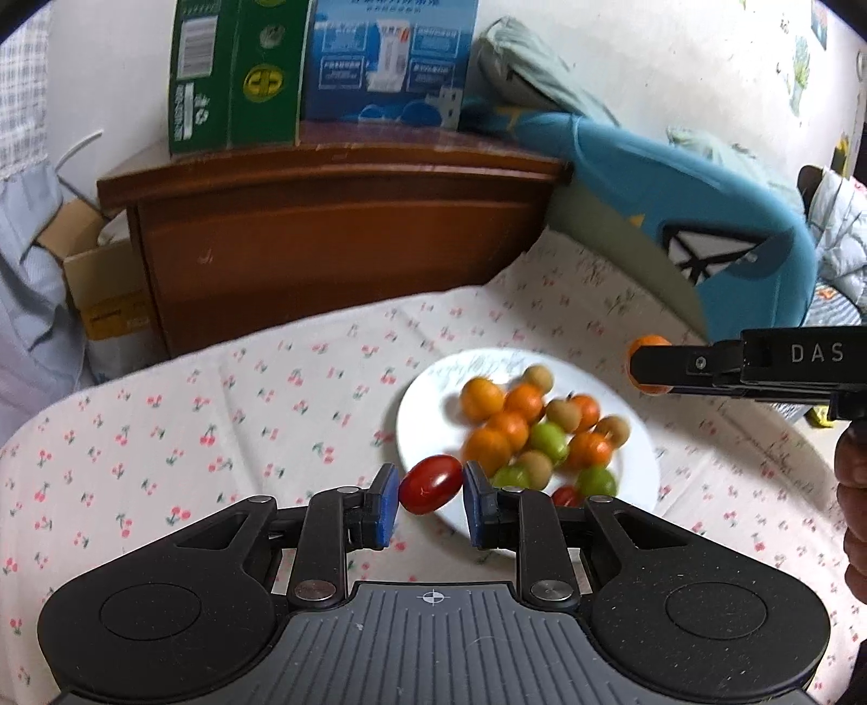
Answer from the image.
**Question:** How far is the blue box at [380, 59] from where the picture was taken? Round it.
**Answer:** 18 inches

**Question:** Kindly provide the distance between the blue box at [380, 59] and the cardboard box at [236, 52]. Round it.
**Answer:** 13 inches

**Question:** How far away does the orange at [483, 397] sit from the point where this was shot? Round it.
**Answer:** 11 inches

